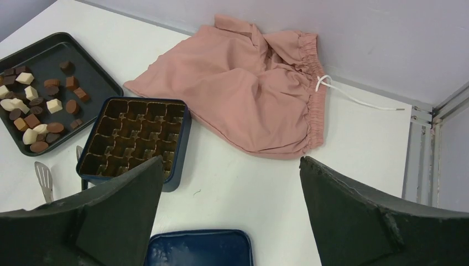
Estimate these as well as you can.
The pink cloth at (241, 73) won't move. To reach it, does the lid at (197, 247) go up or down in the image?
up

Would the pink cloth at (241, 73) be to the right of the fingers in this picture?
yes

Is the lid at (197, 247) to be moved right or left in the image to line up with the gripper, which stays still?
right

